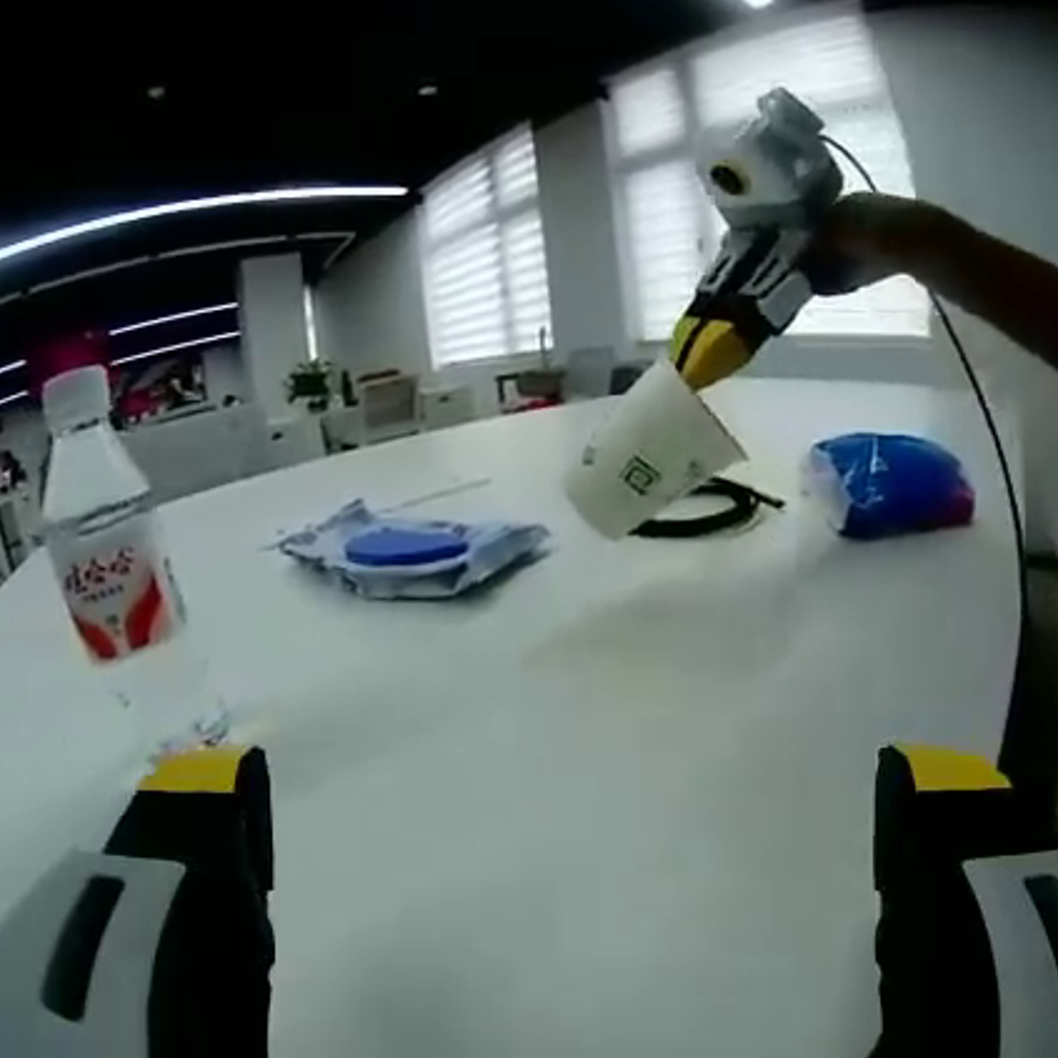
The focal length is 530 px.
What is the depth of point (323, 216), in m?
4.538
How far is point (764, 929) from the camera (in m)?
0.104
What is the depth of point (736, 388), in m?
1.416
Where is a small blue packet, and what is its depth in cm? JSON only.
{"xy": [381, 556], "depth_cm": 36.2}
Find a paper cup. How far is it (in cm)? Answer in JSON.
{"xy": [659, 443], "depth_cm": 24.7}
